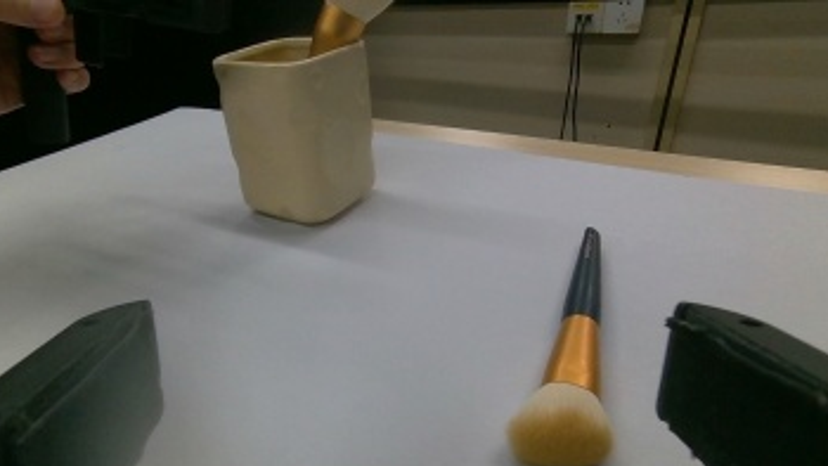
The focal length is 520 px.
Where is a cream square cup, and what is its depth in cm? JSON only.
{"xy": [296, 107], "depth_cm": 30.8}
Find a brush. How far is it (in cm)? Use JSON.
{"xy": [559, 426], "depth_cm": 17.4}
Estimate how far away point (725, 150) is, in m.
1.25
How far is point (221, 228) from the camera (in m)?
0.37
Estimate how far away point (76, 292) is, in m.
0.31
